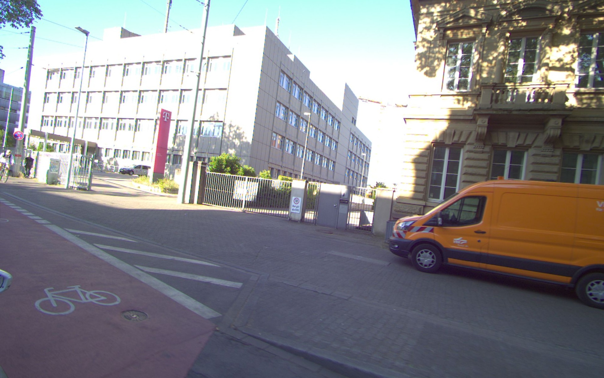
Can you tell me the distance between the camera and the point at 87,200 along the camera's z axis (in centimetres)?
1439

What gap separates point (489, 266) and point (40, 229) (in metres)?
10.2

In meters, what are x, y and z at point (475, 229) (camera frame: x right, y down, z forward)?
(4.01, 0.71, 7.22)

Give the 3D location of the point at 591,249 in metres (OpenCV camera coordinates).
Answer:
(5.88, 1.01, 6.33)

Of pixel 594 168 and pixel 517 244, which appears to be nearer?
pixel 517 244

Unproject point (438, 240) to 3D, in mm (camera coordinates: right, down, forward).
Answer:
(3274, 997, 7528)

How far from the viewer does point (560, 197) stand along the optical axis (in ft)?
21.7

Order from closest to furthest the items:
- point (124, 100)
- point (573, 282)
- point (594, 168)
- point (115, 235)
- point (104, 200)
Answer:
point (573, 282), point (115, 235), point (594, 168), point (104, 200), point (124, 100)

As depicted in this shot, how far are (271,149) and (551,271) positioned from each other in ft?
142

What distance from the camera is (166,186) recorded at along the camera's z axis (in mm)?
24897

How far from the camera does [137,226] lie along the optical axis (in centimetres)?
912

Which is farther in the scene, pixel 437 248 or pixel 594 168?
pixel 594 168

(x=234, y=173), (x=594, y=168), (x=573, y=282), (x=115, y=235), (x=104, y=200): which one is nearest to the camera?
(x=573, y=282)

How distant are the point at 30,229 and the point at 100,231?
4.41 ft

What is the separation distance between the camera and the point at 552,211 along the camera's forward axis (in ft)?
21.8

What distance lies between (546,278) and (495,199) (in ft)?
6.12

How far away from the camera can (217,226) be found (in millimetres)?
11381

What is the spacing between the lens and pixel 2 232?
633 cm

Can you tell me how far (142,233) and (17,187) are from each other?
1288 cm

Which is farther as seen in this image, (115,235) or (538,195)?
(115,235)

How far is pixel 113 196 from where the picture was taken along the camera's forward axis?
703 inches

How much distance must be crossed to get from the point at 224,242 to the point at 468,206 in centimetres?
624

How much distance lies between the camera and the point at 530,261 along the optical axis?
6.72 metres
